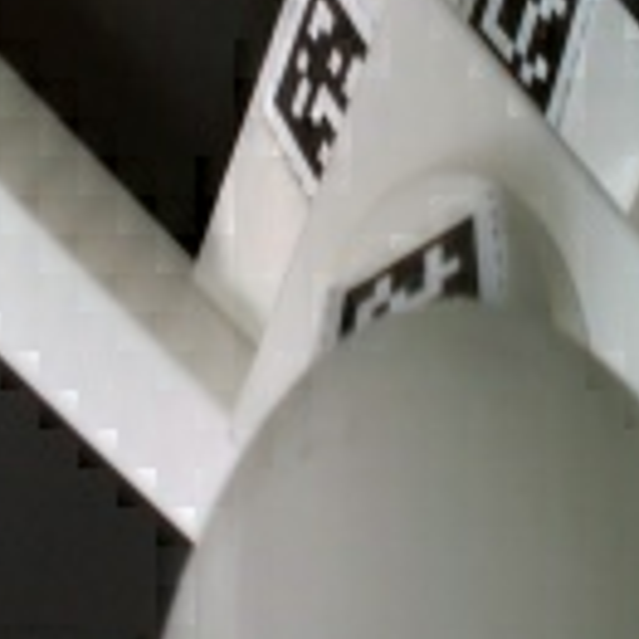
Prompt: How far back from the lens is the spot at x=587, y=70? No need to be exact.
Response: 16cm

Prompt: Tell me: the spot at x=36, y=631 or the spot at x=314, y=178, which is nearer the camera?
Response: the spot at x=314, y=178

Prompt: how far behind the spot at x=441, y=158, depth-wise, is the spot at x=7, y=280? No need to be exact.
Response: 5cm

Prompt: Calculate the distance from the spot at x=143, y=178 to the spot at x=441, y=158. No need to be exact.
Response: 10cm

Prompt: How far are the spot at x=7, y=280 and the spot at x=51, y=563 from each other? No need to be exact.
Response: 7cm

